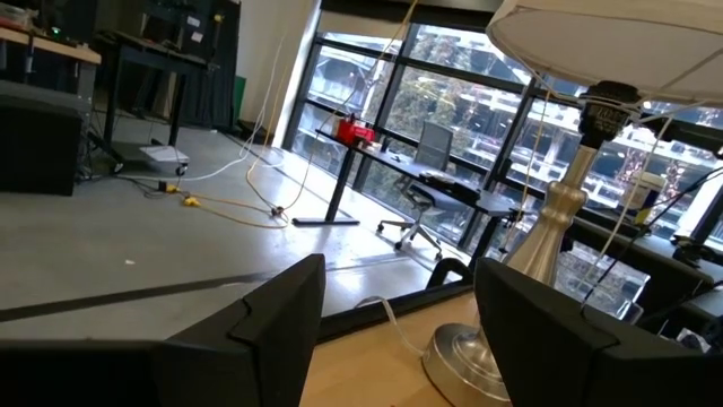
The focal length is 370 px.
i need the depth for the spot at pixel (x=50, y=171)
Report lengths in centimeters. Roughly 209 cm
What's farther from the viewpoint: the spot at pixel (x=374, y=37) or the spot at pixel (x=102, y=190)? The spot at pixel (x=374, y=37)
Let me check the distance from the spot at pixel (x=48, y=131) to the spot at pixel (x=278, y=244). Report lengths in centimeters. Roughly 144 cm
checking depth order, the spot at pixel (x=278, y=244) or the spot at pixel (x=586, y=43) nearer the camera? The spot at pixel (x=586, y=43)
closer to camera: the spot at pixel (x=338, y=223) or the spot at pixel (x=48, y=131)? The spot at pixel (x=48, y=131)
